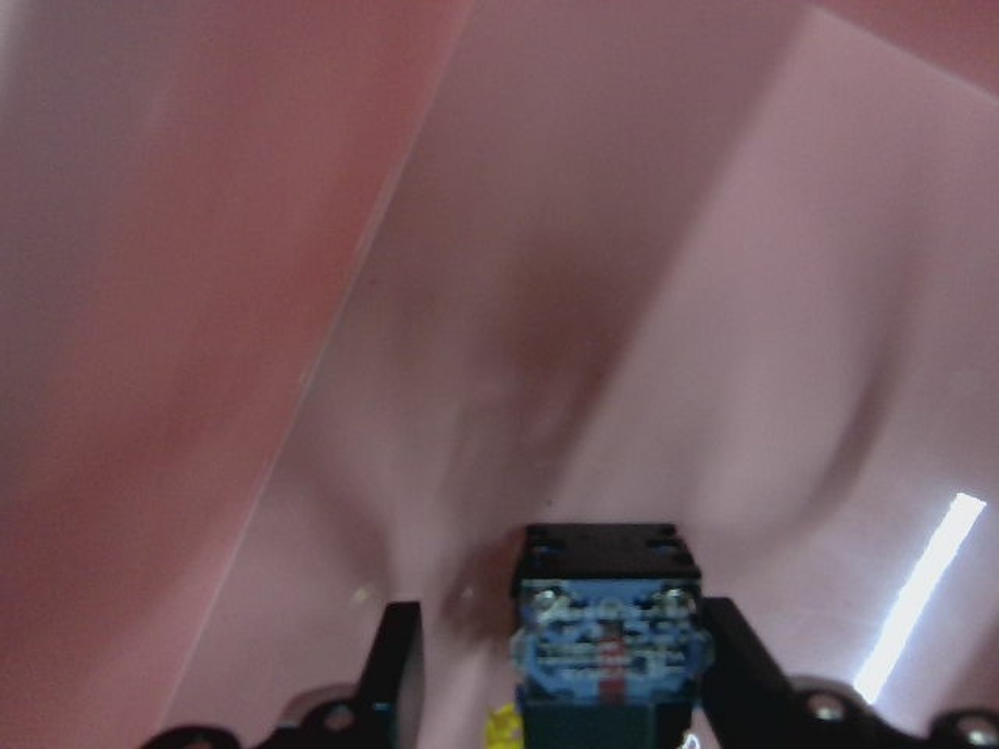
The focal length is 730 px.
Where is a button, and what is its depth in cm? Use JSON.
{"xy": [604, 640], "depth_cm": 12.9}
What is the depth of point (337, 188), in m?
0.139
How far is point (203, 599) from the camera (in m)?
0.163
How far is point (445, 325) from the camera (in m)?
0.151
